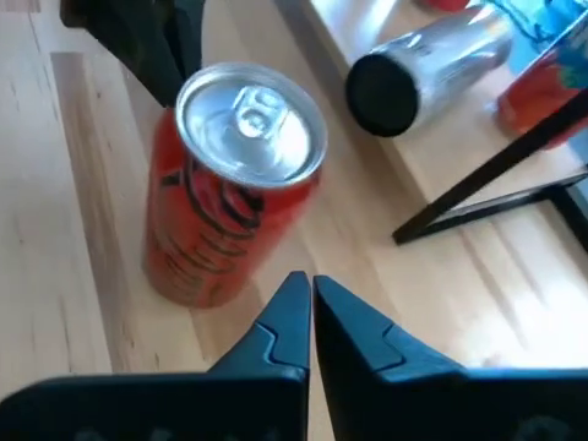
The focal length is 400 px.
If the fingers spread to 0.041 meters, is the red Coca-Cola can near (240, 134) too wide for them?
A) Yes B) No
A
At a 0.08 meters opening, is the silver can near (406, 80) narrow enough for the gripper fingers?
A) No B) Yes
B
In relation to the silver can near (406, 80), is the red Coca-Cola can near (240, 134) right or left in the image?
A) left B) right
A
compared to the silver can near (406, 80), is the red Coca-Cola can near (240, 134) closer to or farther from the camera?
A) farther B) closer
B
